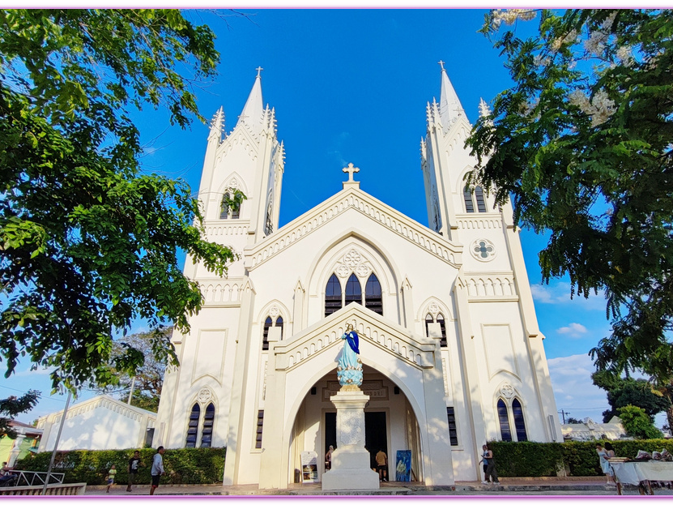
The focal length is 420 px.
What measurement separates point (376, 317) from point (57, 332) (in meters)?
8.43

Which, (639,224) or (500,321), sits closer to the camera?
(639,224)

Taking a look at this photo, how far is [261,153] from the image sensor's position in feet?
79.7

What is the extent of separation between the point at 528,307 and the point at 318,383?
880 cm

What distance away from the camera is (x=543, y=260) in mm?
6469

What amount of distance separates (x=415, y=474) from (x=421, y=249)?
8326mm

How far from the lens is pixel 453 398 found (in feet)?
47.4

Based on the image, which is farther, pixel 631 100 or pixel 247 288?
pixel 247 288

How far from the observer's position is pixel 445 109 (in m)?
25.7

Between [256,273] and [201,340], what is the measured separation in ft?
11.3

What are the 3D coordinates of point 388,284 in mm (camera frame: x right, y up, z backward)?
(2116, -1321, -17200)

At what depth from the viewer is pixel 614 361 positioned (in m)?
7.71

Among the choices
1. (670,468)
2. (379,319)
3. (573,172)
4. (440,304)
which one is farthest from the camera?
(440,304)

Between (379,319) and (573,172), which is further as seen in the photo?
(379,319)

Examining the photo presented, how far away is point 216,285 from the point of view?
725 inches

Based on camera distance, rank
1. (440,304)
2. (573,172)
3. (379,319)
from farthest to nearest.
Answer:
(440,304)
(379,319)
(573,172)

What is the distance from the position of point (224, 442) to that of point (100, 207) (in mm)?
11350

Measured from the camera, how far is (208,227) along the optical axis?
2125 centimetres

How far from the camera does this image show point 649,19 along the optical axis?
209 inches

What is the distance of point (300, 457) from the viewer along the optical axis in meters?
14.1

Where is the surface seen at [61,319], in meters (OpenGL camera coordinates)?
(-4.13, -1.01, -6.50)

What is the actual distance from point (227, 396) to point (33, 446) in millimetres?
14394

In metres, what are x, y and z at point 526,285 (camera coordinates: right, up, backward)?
(7.83, -1.37, -17.32)
